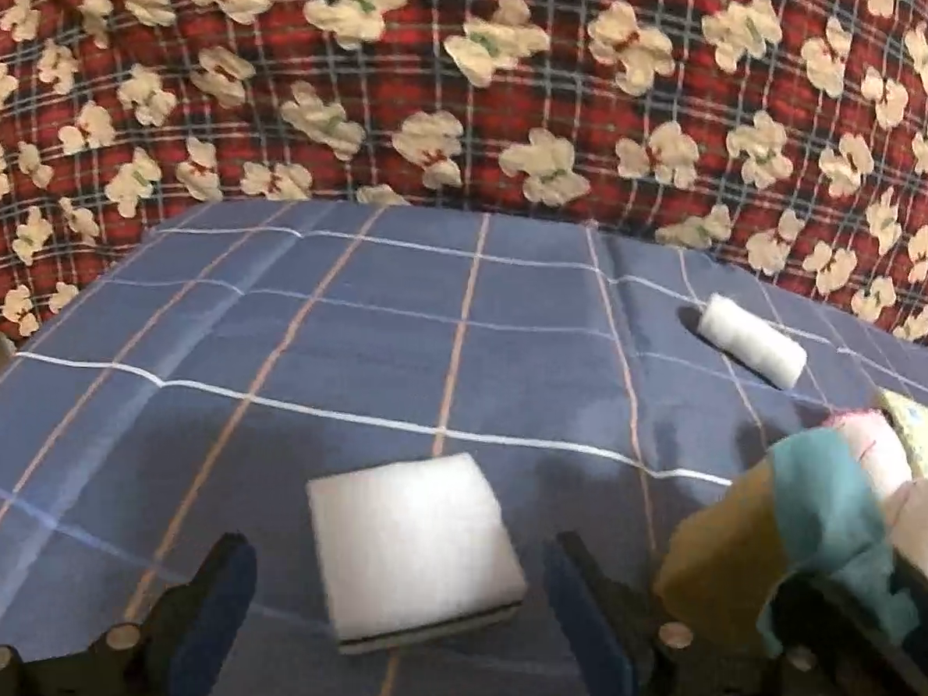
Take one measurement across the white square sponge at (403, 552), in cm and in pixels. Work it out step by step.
Actual size ≈ 5.7 cm
Endpoints: (319, 570), (507, 531)
Apparent size = √((507 − 319)² + (570 − 531)²) = 192 px
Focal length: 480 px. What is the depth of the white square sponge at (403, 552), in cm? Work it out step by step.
Distance from the camera = focal length × actual size / apparent size = 480 × 5.7 / 192 = 14.2 cm
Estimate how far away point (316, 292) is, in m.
0.285
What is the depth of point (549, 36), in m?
0.253
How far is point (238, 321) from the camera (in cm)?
26.1
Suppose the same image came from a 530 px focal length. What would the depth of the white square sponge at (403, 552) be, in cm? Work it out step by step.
Distance from the camera = focal length × actual size / apparent size = 530 × 5.7 / 192 = 15.7 cm
